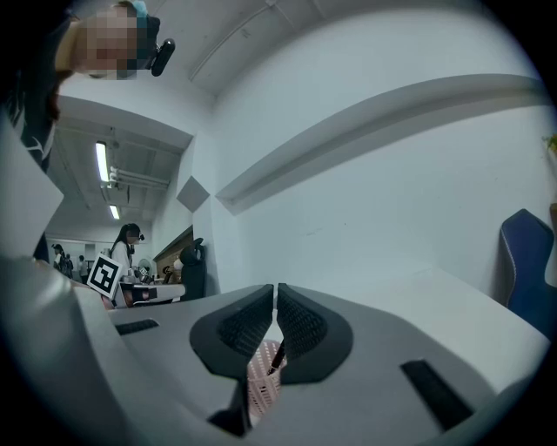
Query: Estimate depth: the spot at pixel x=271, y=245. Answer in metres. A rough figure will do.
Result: 0.81 metres
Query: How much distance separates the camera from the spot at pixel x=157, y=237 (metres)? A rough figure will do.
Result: 2.95 metres
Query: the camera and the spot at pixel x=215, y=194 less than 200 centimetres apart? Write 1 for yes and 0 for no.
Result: 1
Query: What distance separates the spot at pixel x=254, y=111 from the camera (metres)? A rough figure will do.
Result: 0.79 metres
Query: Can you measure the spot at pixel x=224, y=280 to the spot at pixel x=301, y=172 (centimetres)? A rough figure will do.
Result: 85 centimetres
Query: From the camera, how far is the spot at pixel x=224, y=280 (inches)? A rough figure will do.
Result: 32 inches
